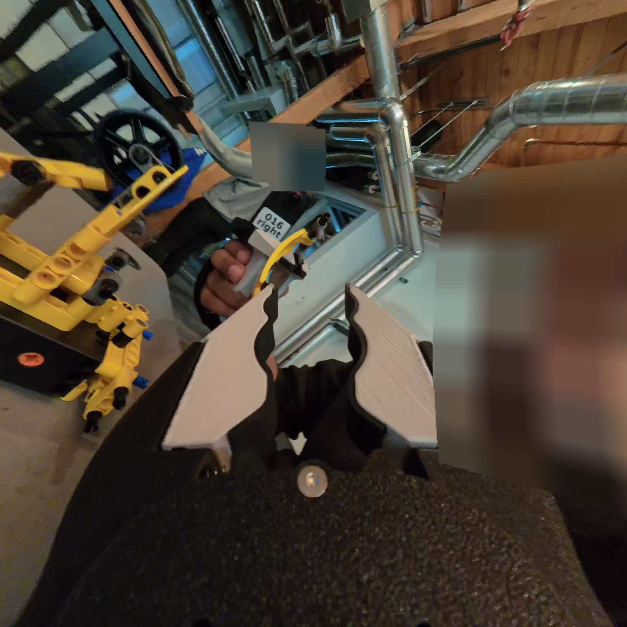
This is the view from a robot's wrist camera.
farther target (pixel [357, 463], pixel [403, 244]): pixel [403, 244]
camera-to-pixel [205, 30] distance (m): 4.48
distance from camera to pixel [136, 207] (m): 0.09
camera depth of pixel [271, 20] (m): 3.31
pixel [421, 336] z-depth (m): 2.72
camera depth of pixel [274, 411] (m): 0.08
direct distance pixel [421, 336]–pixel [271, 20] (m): 4.30
